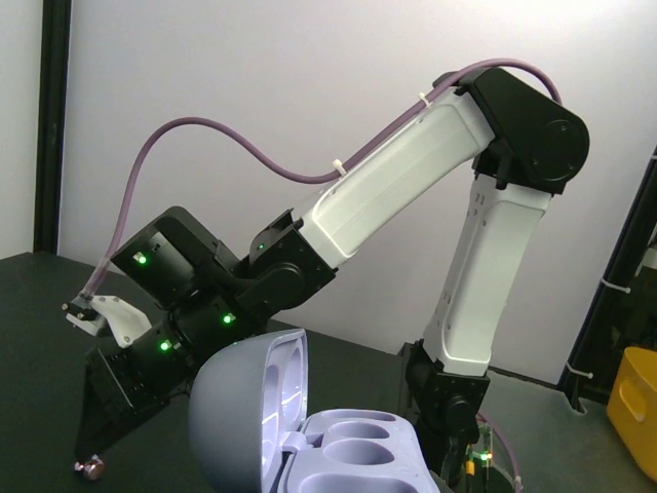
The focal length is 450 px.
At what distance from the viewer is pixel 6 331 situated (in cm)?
60.3

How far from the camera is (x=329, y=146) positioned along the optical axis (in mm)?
756

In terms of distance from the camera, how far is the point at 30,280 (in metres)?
0.74

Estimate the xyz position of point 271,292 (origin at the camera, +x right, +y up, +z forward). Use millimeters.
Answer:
(-45, -37, 363)

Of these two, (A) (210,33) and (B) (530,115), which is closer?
(B) (530,115)

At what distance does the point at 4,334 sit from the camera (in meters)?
0.60

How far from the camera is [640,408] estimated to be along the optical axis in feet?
1.97

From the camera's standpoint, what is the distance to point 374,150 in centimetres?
37.4

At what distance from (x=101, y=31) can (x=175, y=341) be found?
66.5 cm

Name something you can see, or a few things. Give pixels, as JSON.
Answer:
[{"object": "lilac oval plastic charging case", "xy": [255, 411]}]

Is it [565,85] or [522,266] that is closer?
[565,85]

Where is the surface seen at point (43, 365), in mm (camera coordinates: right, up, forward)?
(-342, -143, 552)

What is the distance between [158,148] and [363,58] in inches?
15.64

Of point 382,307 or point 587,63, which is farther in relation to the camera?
point 382,307

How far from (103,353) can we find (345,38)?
0.58 metres

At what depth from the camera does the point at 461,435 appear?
441 mm

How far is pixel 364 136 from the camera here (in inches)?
29.15

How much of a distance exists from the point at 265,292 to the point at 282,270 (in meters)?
0.02
